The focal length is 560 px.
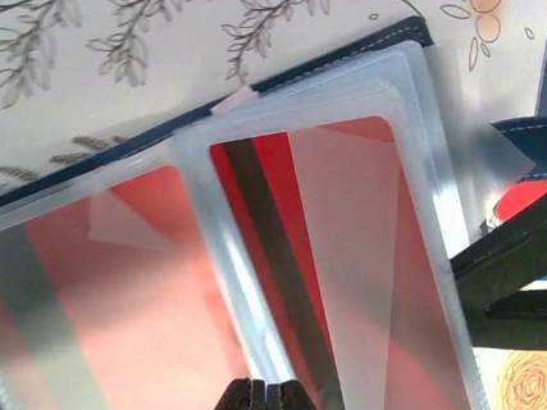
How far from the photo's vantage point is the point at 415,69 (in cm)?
16.7

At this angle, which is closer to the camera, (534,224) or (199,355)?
(534,224)

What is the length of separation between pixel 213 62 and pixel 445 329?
0.284 feet

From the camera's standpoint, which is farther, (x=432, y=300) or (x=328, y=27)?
(x=328, y=27)

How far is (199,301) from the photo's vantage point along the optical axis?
0.148 meters

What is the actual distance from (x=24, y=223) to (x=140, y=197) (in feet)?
0.091

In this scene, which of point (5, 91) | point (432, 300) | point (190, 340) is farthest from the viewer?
point (190, 340)

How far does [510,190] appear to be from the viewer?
0.615 feet

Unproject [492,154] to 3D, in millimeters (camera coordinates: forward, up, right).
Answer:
(180, 16, 71)

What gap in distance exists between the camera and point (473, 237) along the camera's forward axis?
0.185 m

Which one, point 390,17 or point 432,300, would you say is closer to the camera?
point 432,300

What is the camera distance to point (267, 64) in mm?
149

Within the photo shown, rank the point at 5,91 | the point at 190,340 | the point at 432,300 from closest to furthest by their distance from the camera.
the point at 432,300 → the point at 5,91 → the point at 190,340

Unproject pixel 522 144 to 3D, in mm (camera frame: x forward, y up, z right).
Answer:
(168, 18, 75)

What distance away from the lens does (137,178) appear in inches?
5.33

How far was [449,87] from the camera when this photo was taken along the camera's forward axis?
0.565ft

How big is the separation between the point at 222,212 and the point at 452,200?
0.079m

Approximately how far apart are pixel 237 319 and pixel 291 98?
0.062 metres

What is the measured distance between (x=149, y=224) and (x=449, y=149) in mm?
97

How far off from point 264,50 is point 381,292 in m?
0.074

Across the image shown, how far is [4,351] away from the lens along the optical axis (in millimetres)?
132

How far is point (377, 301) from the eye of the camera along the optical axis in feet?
0.365

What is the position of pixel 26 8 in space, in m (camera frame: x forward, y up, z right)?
(0.125, 0.045, -0.057)
